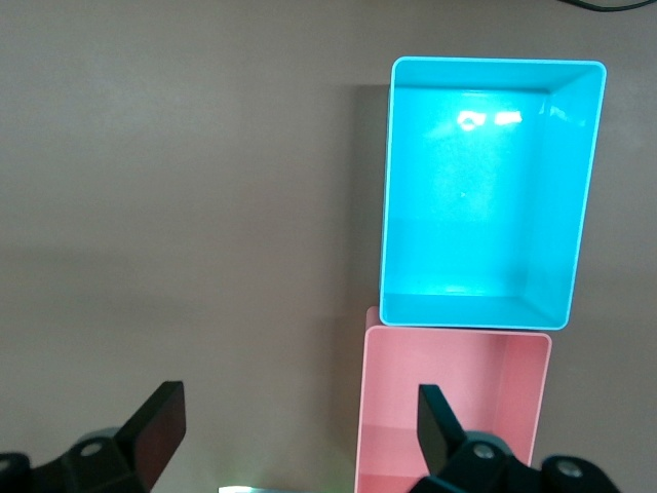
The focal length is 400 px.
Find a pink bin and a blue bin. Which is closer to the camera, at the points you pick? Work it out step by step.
Pink bin: at (489, 372), depth ≈ 61.8 cm
Blue bin: at (491, 138), depth ≈ 54.7 cm
Comparison: 54.7 < 61.8
Answer: blue bin
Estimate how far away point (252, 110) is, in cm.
54.7
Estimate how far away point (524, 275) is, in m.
0.587
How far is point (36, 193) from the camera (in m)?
0.577
